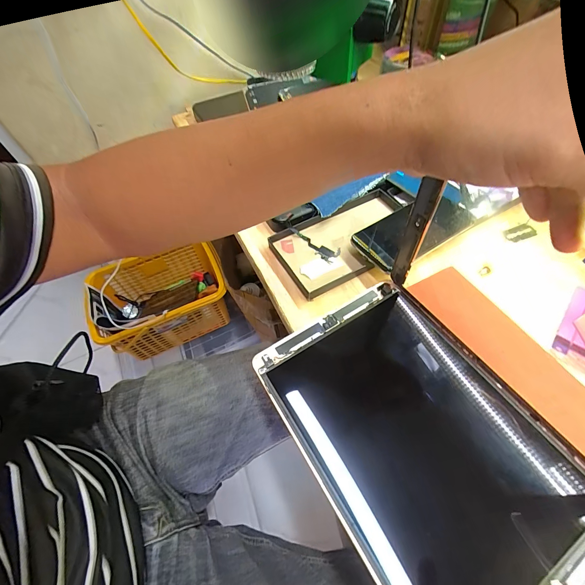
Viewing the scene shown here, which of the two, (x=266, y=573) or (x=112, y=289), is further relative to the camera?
(x=112, y=289)

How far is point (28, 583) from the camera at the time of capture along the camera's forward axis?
0.683ft

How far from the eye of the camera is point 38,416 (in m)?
0.29

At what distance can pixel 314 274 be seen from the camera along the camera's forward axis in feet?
1.12

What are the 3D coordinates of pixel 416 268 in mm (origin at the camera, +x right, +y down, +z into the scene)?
(139, -27, 334)

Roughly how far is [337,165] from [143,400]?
1.223 ft

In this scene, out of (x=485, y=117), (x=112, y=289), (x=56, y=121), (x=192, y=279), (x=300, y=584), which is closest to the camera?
(x=485, y=117)

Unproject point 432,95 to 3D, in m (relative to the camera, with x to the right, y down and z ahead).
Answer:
(0.054, -0.075, 0.113)

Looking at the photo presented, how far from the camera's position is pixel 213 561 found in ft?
1.14

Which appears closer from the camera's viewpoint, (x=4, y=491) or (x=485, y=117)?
(x=485, y=117)

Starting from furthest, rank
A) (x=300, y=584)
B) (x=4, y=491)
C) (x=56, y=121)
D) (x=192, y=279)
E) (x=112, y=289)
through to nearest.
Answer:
(x=192, y=279) → (x=112, y=289) → (x=56, y=121) → (x=300, y=584) → (x=4, y=491)

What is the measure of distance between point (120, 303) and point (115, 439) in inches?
24.27

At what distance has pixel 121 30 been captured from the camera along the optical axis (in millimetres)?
461

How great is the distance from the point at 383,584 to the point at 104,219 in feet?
1.00

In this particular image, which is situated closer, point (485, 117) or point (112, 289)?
point (485, 117)

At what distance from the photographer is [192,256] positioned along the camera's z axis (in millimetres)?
897

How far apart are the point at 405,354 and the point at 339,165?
10.79 inches

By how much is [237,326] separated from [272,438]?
552 millimetres

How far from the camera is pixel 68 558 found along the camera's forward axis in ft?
0.76

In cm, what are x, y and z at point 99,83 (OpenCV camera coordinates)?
(-36.4, -39.5, 55.9)

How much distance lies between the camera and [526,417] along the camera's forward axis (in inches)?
9.47

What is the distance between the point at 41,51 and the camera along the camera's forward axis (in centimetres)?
41.4

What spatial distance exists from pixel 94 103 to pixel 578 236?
77.2cm
